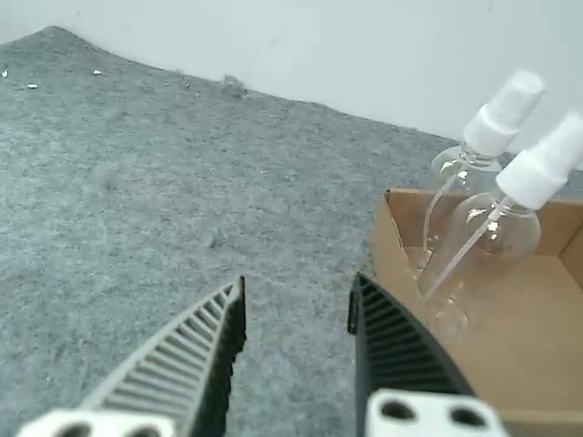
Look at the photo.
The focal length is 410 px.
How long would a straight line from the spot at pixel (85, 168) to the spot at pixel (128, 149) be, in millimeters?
Roughly 42 millimeters

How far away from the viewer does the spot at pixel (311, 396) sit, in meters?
Roughly 0.222 meters

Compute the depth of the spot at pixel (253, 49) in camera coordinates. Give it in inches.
Roughly 18.0 inches

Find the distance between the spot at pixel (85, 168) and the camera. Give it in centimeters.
Roughly 34.4 centimeters

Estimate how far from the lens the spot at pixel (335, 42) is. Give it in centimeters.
Roughly 42.9 centimeters

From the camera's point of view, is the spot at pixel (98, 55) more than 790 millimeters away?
No

